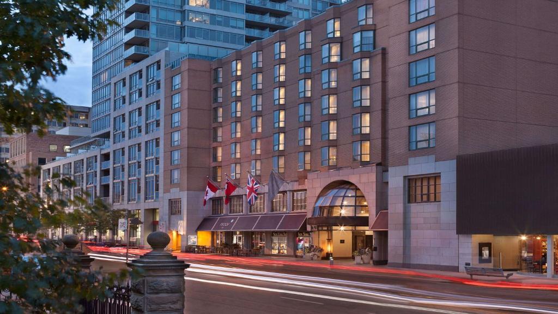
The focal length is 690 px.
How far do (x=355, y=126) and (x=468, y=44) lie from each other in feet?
51.5

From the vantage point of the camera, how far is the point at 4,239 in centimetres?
647

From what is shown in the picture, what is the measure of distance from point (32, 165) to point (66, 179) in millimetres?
387

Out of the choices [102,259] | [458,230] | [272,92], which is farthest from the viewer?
[272,92]

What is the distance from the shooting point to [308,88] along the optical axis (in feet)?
233

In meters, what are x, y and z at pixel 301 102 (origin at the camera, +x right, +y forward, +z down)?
(2.31, 71.06, -5.61)

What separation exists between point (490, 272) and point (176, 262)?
31.6 metres

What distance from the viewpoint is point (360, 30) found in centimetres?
6312

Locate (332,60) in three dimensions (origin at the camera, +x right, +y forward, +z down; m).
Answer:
(5.19, 67.19, -9.36)

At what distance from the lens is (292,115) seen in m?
73.2

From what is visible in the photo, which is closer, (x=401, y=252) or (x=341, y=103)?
(x=401, y=252)

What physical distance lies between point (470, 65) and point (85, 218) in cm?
4638

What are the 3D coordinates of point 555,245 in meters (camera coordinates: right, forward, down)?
(17.37, 43.69, 5.57)

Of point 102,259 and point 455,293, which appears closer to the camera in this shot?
point 455,293

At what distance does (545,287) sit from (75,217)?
33396 millimetres

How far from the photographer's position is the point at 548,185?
142 ft

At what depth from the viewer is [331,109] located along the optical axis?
6712 centimetres

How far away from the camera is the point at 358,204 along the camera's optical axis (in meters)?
61.2

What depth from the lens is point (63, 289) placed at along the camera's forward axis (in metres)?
7.09

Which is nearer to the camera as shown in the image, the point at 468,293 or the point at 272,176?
the point at 468,293

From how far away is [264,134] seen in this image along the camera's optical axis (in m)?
78.1

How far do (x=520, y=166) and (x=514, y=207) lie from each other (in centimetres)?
270

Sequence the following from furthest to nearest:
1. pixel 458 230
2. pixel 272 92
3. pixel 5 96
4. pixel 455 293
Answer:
pixel 272 92, pixel 458 230, pixel 455 293, pixel 5 96
